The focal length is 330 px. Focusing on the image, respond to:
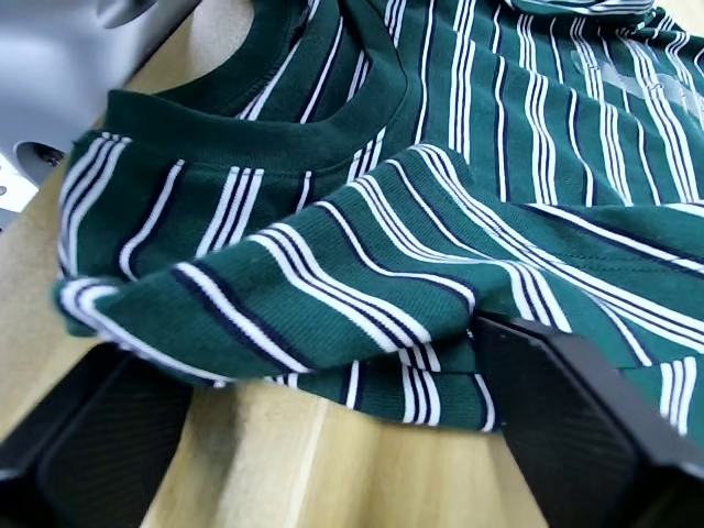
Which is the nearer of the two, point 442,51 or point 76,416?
point 76,416

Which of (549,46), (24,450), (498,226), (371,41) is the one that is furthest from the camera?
(549,46)

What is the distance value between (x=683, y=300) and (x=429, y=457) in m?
0.10

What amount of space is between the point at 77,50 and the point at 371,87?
0.374 feet

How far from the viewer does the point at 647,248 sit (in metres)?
0.12

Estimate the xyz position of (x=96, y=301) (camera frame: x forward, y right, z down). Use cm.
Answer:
(6.8, -5.2, 0.3)

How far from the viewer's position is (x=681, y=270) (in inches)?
4.56

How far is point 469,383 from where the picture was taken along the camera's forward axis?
0.10 metres

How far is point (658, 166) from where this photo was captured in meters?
0.16

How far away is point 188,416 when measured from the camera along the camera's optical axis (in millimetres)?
92

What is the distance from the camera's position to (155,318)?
0.07 m

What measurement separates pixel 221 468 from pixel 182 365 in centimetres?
3.7

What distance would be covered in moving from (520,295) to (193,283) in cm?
8.6

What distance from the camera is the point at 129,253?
0.305 feet

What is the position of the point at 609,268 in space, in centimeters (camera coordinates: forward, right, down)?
(11.8, 9.1, -0.6)

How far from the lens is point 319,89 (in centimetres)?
13.8

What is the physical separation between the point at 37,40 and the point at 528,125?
20.2cm

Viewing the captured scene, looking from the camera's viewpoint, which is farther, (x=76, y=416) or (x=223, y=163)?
(x=223, y=163)

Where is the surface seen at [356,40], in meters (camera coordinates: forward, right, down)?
(0.155, 0.003, -0.114)

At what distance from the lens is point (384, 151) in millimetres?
134

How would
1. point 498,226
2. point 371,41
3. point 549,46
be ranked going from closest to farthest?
point 498,226 < point 371,41 < point 549,46

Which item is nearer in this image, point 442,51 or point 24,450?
point 24,450

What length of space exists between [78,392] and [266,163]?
3.29 inches
